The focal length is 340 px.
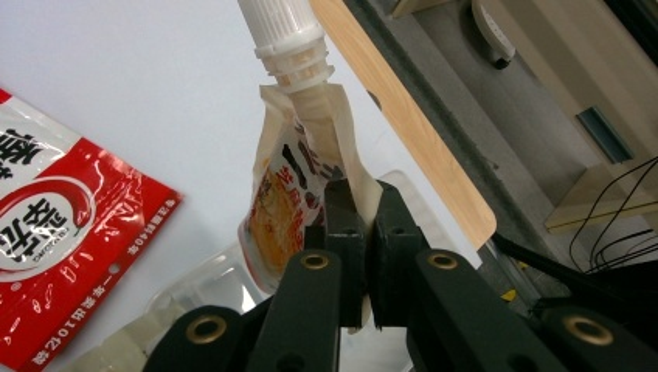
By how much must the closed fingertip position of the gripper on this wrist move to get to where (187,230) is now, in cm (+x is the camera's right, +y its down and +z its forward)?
(-13.4, 3.3, 18.6)

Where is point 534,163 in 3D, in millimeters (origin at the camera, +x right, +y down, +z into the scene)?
(960, -103, 1559)

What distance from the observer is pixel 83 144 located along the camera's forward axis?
0.288 meters

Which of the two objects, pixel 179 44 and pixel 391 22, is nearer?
pixel 179 44

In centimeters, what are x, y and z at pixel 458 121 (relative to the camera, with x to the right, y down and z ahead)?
(56.4, -27.7, 145.7)

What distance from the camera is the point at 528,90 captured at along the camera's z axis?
69.31 inches

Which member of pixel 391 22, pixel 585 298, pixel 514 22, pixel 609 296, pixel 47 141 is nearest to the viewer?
pixel 47 141

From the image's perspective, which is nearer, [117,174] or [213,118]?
[117,174]

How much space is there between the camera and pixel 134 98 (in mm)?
321

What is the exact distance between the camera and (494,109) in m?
1.589

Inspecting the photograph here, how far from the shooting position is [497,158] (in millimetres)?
1468

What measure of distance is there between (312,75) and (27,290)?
0.277m

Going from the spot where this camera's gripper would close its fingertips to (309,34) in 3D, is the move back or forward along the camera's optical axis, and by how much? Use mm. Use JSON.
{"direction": "back", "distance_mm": 31}

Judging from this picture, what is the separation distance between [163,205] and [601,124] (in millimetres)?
1386

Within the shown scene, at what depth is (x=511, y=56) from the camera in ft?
5.436

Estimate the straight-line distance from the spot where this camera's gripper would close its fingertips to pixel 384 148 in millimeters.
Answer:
320

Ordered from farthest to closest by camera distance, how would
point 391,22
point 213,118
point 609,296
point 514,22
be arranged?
point 391,22, point 514,22, point 609,296, point 213,118

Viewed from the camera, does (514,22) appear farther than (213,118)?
Yes

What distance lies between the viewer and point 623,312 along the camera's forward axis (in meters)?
0.979

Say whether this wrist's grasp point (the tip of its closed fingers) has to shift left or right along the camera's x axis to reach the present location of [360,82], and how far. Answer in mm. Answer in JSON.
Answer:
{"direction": "right", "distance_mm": 37}

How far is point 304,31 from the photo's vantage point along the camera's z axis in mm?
81

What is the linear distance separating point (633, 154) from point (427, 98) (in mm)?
725

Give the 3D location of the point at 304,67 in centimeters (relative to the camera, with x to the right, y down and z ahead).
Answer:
(-0.6, -2.9, 8.4)

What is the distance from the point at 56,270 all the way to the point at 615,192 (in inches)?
60.87

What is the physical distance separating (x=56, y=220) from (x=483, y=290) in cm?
31.2

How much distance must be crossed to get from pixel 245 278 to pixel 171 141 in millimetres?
147

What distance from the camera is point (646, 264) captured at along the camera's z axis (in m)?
0.951
